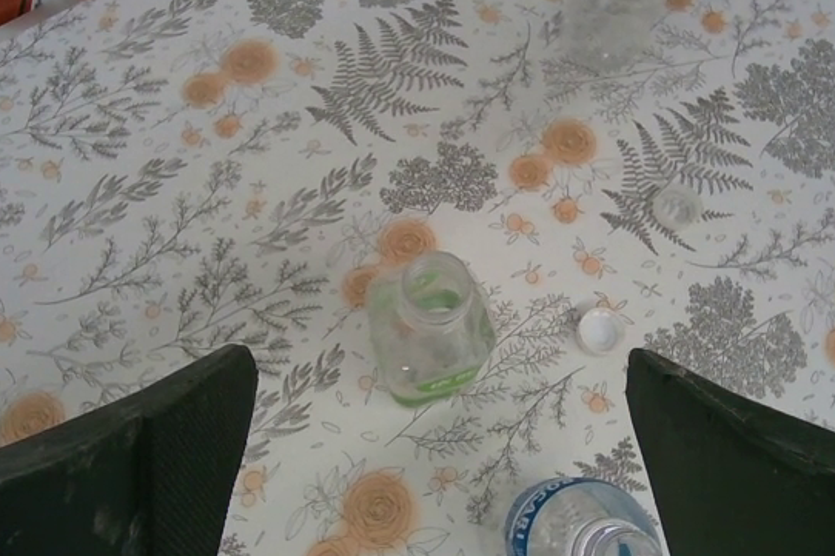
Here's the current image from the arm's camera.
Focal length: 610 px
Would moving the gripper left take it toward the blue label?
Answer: No.
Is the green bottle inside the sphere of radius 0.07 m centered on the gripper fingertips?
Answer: No.
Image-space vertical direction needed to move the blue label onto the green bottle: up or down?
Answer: Up.
